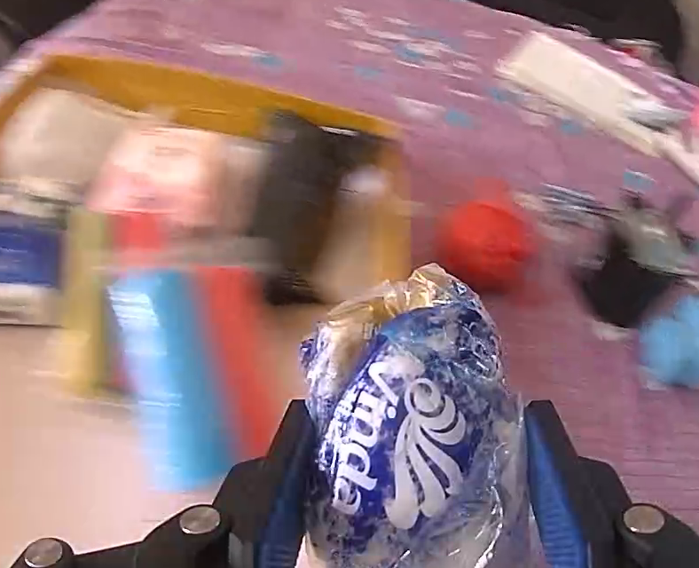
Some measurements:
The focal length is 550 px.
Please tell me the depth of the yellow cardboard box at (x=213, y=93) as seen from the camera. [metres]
Depth: 0.311 m.

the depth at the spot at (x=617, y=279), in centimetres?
It's about 28.7 cm away.

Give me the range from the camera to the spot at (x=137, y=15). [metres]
About 0.425 m.

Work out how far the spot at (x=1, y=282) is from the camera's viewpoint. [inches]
Somewhere near 7.7 in.

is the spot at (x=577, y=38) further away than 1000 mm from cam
No

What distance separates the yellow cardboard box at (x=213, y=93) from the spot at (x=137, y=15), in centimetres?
Straight line: 20.4 cm.

